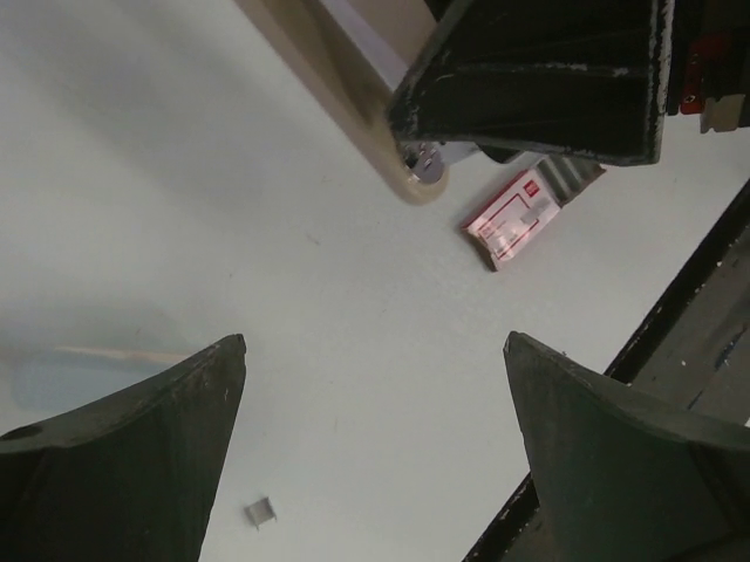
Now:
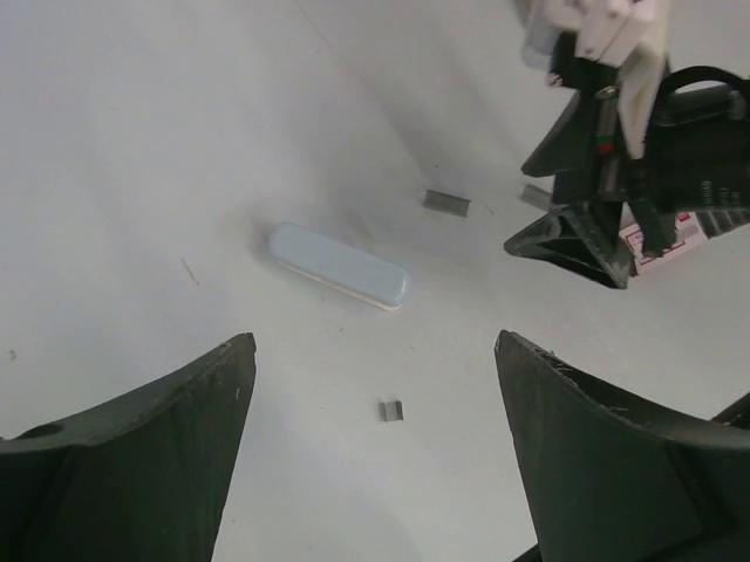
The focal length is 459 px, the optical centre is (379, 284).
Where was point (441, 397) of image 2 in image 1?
[314, 476]
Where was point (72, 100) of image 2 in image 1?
out of view
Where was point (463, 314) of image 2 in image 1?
[314, 376]
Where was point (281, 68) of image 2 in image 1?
out of view
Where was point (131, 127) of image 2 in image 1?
out of view
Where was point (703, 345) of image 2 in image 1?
[573, 321]
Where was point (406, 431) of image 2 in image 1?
[284, 526]
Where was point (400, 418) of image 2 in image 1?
[273, 516]
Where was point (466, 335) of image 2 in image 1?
[325, 398]
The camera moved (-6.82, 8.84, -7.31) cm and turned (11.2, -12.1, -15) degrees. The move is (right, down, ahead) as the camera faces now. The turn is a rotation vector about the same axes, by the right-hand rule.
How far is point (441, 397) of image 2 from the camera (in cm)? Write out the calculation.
In image 1: (314, 476)
Lens distortion: small
With the camera's turn undone = (314, 476) rotated by (-11.2, 12.1, 15) degrees = (345, 573)
Parallax in y = 573 − 397 = 176 px
Pixels from centre = 573 − 284 = 289 px
Depth = (focal length × move down − pixels from centre × move ahead) ÷ parallax = (459 × 8.84 − 289 × (-7.31)) ÷ 176 = (4057.56 − (-2112.59)) ÷ 176 = 6170.15 ÷ 176 = 35.1 cm
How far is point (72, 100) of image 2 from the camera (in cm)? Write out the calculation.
In image 1: out of view, so can't triangulate
Depth ≈ 35.3 cm
